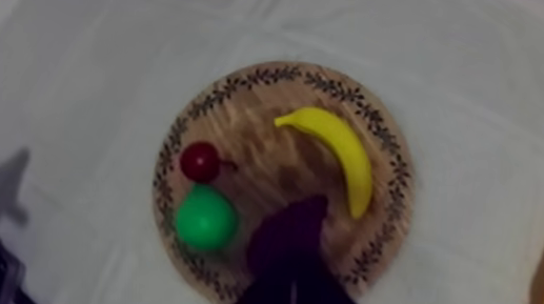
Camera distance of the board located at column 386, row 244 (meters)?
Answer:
Roughly 0.421 meters.
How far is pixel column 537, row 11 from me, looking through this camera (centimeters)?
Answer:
Roughly 47.6 centimeters.
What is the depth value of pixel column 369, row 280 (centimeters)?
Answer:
Roughly 41.4 centimeters.
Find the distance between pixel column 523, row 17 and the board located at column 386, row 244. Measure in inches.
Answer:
Roughly 14.9 inches.
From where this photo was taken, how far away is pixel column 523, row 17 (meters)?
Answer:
Roughly 0.477 meters.
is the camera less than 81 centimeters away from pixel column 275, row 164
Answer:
Yes.
